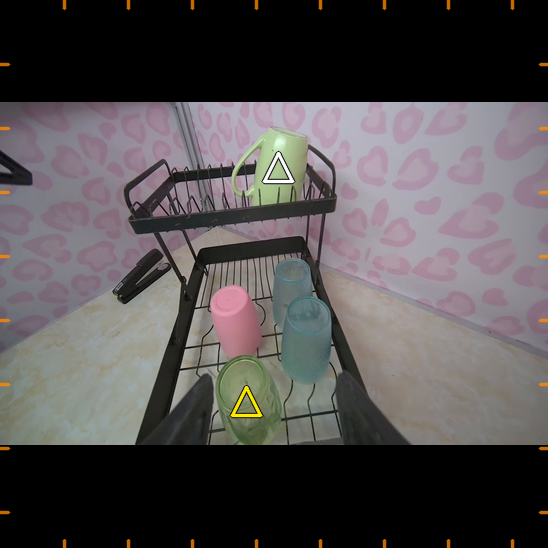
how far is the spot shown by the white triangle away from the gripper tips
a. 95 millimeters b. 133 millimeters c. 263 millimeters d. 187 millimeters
c.
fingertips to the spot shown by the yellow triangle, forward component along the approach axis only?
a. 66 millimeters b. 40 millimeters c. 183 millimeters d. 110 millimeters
a.
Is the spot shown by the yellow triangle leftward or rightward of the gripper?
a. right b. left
b.
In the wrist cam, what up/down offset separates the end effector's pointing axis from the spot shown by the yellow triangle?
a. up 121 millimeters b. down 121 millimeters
b.
